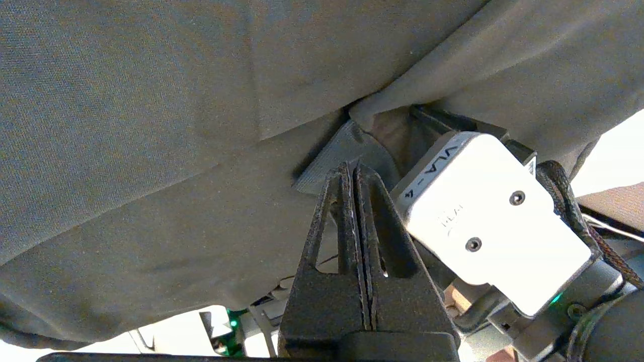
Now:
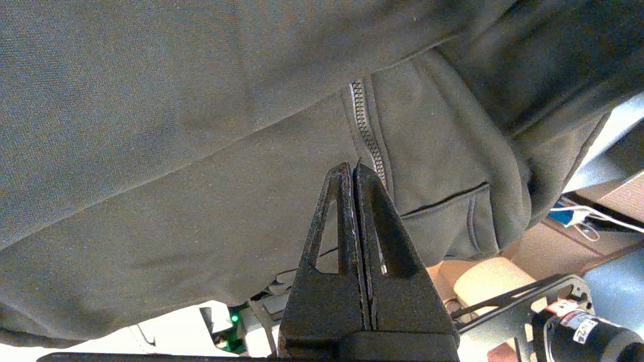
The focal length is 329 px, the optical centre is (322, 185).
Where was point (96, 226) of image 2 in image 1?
[109, 231]
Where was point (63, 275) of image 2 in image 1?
[75, 278]
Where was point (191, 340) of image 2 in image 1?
[191, 346]
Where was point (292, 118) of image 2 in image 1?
[299, 129]
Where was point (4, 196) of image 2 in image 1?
[26, 202]
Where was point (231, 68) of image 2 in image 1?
[242, 81]
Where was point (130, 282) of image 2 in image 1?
[139, 286]
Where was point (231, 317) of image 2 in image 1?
[230, 321]
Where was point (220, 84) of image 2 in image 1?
[231, 96]
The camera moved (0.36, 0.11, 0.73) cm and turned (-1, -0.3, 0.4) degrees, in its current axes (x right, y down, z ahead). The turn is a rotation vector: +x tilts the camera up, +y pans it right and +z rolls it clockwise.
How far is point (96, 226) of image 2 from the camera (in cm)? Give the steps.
In image 1: (109, 231)
Lens distortion: small
With the camera's turn undone = (109, 231) rotated by (1, 0.3, -0.4) degrees = (112, 226)
Shift in x = 112 - 96 = 16 px
Pixels from centre = 112 - 322 = -210 px
Depth = (focal length * move right - pixels from centre * move ahead) / shift = (329 * 0.36 - (-210) * 0.73) / 16 = (118.44 - (-153.3)) / 16 = 271.74 / 16 = 17.0 cm
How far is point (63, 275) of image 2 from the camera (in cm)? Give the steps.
In image 1: (75, 278)
Lens distortion: small
With the camera's turn undone = (75, 278) rotated by (1, 0.3, -0.4) degrees = (79, 273)
Shift in x = 79 - 63 = 16 px
Pixels from centre = 79 - 322 = -243 px
Depth = (focal length * move right - pixels from centre * move ahead) / shift = (329 * 0.36 - (-243) * 0.73) / 16 = (118.44 - (-177.39)) / 16 = 295.83 / 16 = 18.5 cm
